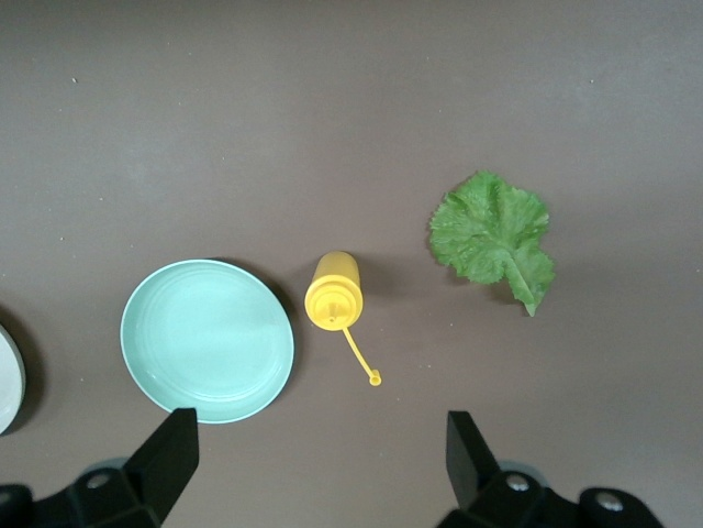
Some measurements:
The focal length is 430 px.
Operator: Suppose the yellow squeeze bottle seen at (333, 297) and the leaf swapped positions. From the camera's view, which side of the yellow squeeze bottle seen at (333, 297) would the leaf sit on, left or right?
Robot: left
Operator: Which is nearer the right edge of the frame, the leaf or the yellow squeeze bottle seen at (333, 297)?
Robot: the leaf
